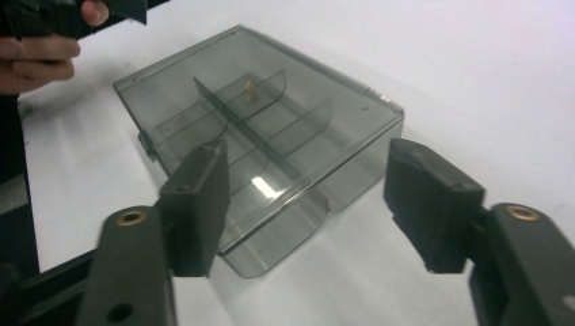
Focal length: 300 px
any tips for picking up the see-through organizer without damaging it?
Grip the sides gently, keep it level.
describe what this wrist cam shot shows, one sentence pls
A black gripper is positioned over a transparent divided plastic box with a small brass-colored piece in it on a white surface, with a person's hand holding something dark at the upper left.
Depth to point [323, 190], please.
~15.4 centimetres
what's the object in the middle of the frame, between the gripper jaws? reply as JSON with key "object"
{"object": "clear plastic compartment box"}
distance camera the box located at [271, 129]
~23.7 centimetres
